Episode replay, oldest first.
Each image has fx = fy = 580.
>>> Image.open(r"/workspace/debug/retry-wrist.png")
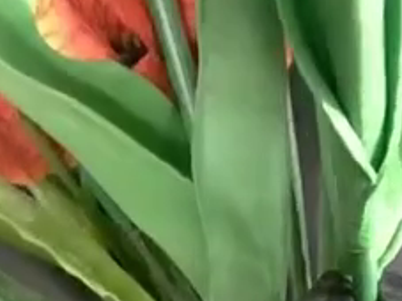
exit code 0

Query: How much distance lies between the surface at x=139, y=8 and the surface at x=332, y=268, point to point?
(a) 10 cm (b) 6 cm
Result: (b) 6 cm
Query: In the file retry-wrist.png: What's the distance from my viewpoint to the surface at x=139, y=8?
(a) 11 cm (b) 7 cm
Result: (a) 11 cm
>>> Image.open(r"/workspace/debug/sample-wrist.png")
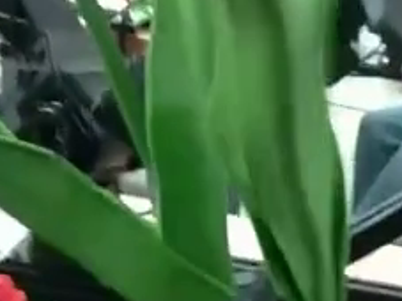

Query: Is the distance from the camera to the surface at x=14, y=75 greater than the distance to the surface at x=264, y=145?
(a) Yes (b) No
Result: (a) Yes
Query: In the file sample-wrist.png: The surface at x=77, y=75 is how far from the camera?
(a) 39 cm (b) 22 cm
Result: (a) 39 cm
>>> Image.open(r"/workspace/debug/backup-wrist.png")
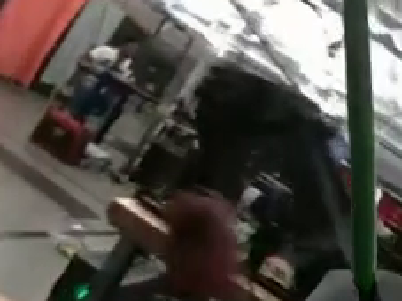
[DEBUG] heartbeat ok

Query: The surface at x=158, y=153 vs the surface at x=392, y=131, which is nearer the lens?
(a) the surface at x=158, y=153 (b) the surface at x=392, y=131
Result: (b) the surface at x=392, y=131
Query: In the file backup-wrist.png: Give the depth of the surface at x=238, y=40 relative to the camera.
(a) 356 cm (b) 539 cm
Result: (b) 539 cm
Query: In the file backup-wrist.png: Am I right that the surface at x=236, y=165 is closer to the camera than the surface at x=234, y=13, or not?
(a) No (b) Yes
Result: (b) Yes
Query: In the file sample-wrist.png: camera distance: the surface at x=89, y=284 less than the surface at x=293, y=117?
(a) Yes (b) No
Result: (b) No
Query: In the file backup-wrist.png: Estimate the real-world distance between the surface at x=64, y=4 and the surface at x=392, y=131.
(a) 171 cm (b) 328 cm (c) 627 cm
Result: (b) 328 cm
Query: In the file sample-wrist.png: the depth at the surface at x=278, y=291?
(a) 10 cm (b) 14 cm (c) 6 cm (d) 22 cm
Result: (a) 10 cm
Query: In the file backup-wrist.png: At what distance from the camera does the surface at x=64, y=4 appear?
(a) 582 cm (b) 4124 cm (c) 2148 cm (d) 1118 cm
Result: (a) 582 cm
